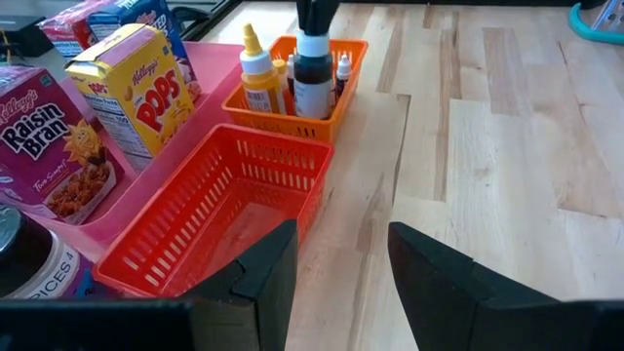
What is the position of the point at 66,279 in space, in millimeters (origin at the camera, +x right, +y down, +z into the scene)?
(-138, 56, 174)

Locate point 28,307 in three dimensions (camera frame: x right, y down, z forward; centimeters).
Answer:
(-3.2, 1.4, 3.5)

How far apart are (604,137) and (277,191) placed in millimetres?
325

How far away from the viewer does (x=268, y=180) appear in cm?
29.9

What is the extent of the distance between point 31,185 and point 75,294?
4.73 inches

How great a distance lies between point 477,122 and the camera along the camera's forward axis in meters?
0.339

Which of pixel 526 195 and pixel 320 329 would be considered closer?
pixel 320 329

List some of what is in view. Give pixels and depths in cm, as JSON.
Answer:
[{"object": "pink tray", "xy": [142, 189], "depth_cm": 23.1}, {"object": "dark bottle", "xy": [312, 75], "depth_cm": 27.3}]

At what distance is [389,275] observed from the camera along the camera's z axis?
237 millimetres

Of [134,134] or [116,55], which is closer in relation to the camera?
[116,55]

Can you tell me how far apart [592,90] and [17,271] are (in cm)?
52.5

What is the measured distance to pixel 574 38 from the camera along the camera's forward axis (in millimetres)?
433

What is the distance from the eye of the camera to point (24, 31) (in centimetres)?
228.5

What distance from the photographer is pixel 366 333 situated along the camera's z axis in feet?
0.693

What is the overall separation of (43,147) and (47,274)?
0.443 ft

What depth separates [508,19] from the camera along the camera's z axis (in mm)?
485

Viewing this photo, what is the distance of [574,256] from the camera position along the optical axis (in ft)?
0.763

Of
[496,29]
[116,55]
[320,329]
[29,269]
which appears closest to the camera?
[29,269]
